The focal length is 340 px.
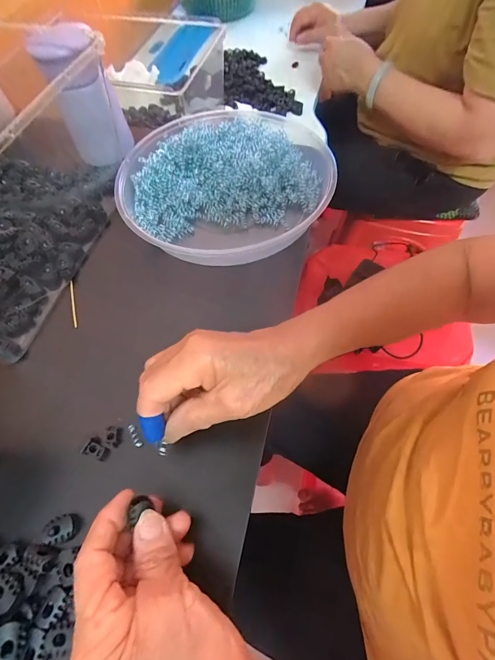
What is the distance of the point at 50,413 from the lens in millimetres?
320

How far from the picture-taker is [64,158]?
1.804ft

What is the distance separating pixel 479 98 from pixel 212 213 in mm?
415

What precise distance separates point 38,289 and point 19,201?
130 millimetres

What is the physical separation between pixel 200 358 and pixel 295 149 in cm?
31.5

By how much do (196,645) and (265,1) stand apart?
1.164m

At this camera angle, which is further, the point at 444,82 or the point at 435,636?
the point at 444,82

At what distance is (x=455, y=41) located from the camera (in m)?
0.497

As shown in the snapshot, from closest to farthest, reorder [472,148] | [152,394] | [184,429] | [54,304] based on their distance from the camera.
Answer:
[152,394] < [184,429] < [54,304] < [472,148]

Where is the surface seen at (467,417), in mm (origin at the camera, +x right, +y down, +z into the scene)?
(165, 66, 255)

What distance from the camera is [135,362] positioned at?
37.9cm

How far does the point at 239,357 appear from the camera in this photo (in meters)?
0.215

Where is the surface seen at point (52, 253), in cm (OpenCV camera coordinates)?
(-20.6, -8.1, 35.8)

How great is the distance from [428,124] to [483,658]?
633 millimetres

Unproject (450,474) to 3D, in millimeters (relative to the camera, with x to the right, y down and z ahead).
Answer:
(149, 106, 249)

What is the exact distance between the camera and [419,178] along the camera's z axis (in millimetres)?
668

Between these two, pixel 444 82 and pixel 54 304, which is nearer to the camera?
pixel 54 304

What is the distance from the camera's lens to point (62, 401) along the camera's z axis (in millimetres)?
331

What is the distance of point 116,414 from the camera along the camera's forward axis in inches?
13.89

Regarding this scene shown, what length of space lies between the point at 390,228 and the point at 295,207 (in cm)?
54.3

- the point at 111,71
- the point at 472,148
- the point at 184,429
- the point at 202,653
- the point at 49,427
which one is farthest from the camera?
the point at 111,71

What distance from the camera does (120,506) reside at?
211 mm

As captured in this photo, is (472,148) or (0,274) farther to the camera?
(472,148)
